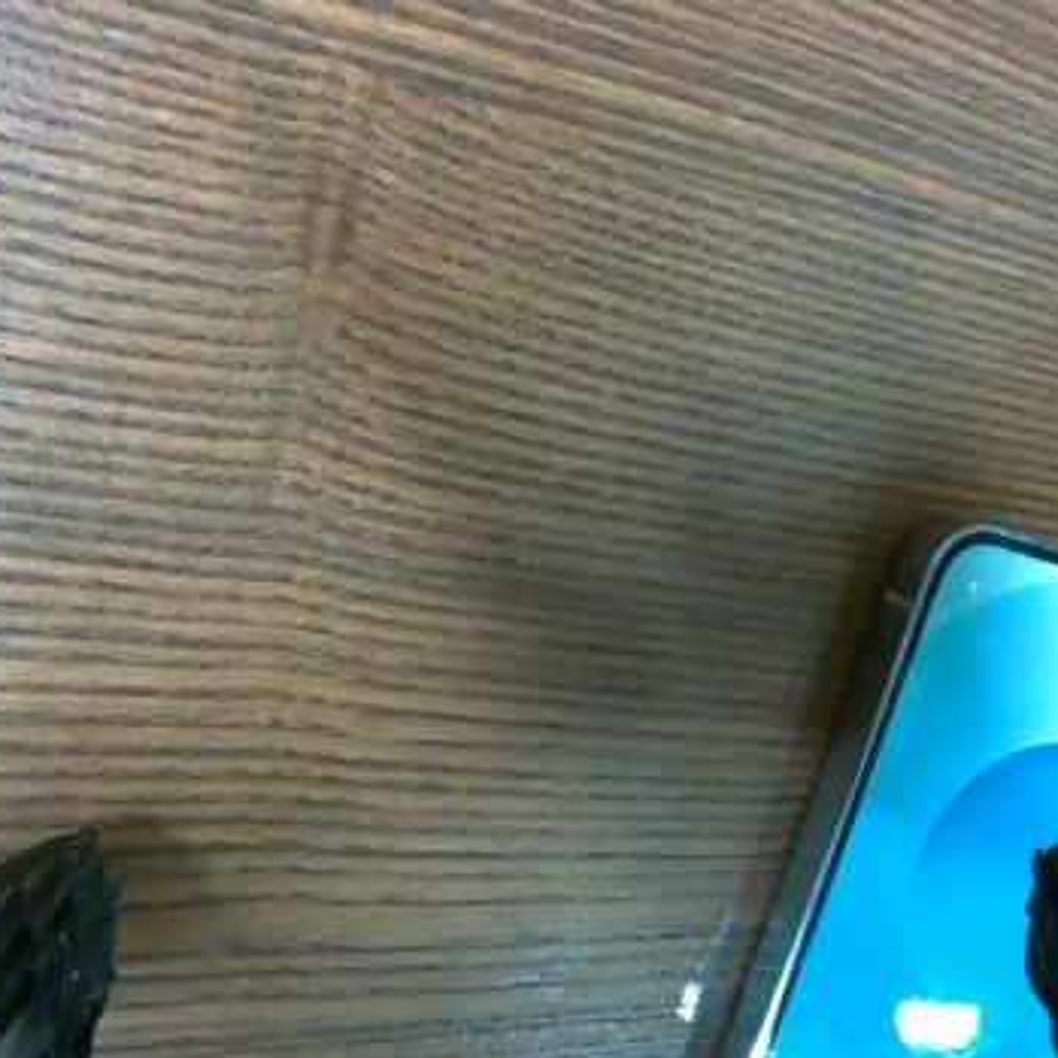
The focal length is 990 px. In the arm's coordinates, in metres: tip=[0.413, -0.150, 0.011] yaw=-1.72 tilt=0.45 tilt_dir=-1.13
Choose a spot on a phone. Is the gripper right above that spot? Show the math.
Phone: at (1056, 686)
Spot straight below the gripper: (510, 799)
Offset right in the picture ≈ 0.076 m
Offset up in the picture ≈ 0.007 m
Picture right, in the arm's axes = (cos(yaw), sin(yaw)) = (cos(-1.72), sin(-1.72)) = (-0.149, -0.989)
Picture up, in the arm's axes = (-sin(yaw), cos(yaw)) = (0.989, -0.149)
Move = offset right × picture right + offset up × picture up = 0.076 × (-0.149, -0.989) + 0.007 × (0.989, -0.149) = (-0.004, -0.076) m
Target = tip + move = (0.413, -0.150) + (-0.004, -0.076) = (0.409, -0.226) m
Length of the move = √((-0.004)² + (-0.076)²) = 0.076 m
Lined up (within 0.02 m)? 0.076 ≥ 0.02, so no
